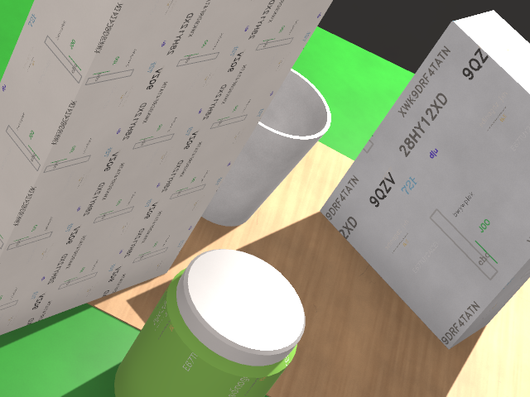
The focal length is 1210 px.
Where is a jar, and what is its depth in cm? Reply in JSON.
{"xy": [215, 332], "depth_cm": 70.3}
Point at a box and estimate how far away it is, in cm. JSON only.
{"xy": [449, 181], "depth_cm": 92.6}
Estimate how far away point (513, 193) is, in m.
0.893
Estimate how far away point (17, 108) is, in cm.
65.2
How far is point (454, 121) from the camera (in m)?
0.910
